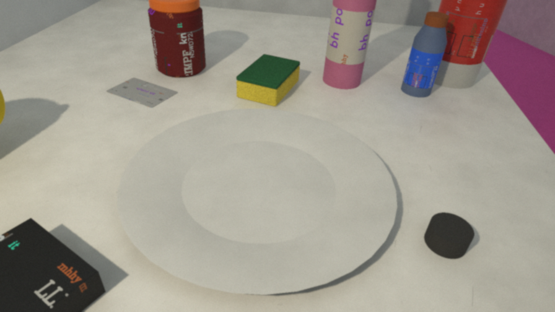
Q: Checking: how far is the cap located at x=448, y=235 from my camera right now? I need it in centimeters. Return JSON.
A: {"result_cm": 32.4}
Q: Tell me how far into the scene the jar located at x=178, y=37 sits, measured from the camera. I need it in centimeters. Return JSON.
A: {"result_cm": 54.3}
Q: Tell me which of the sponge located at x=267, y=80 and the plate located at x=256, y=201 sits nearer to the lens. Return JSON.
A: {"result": "plate"}
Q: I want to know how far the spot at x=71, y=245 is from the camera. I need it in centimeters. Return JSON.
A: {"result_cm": 32.1}
